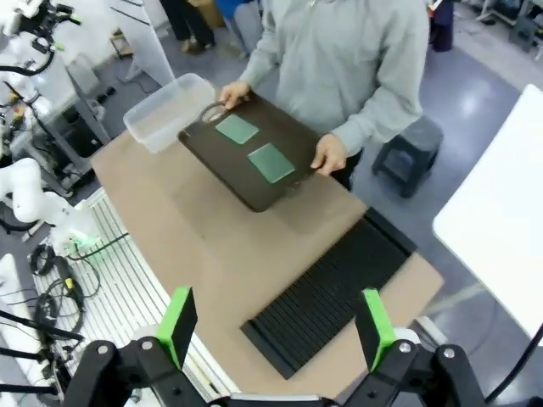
Looking at this photo, what's the depth of the surface at (97, 214), in cm? Tell me briefly.
Maybe 111.3 centimetres.
Tell me which of the surface at (461, 113) and the surface at (350, 381) sits nearer to the lens. Tell me briefly.
It looks like the surface at (350, 381) is nearer.
I want to know how far the surface at (242, 308) is from the camera. Use cm. Tell me briefly.
About 77.4 centimetres from the camera.
closer one? the surface at (386, 87) / the surface at (45, 308)
Tell me briefly.
The closer one is the surface at (386, 87).
Tell me how far into the scene the surface at (137, 323) sits, measured from the camera. Use cm. Tell me briefly.
It's roughly 90.7 centimetres from the lens.
